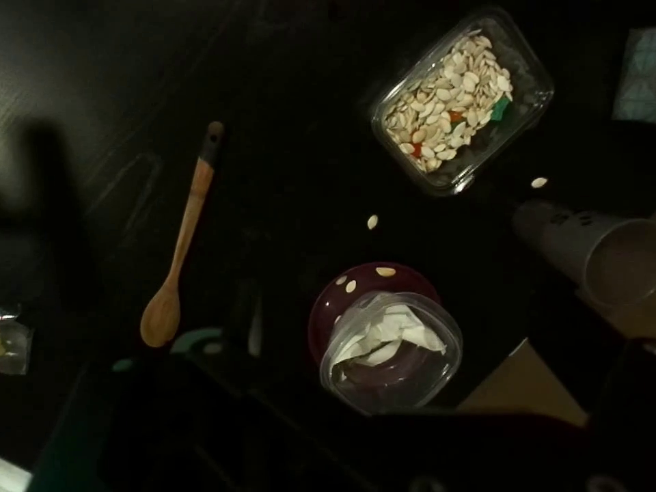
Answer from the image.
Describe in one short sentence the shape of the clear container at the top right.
It is rectangular with rounded corners.
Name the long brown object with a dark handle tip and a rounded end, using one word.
Spoon
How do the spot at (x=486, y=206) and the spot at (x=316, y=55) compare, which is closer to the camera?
The spot at (x=316, y=55).
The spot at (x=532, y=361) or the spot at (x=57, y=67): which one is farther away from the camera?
The spot at (x=532, y=361).
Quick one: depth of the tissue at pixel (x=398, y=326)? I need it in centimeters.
64.5 cm.
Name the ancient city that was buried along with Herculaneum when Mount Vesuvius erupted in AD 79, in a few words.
Pompeii
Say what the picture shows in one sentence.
A dimly lit dark table holds a wooden spoon, a clear container of pale seeds, a clear cup with crumpled white tissue on a dark red dish, and a cup lying on its side.
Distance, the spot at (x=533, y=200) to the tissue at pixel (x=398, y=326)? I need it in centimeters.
24.7 cm.
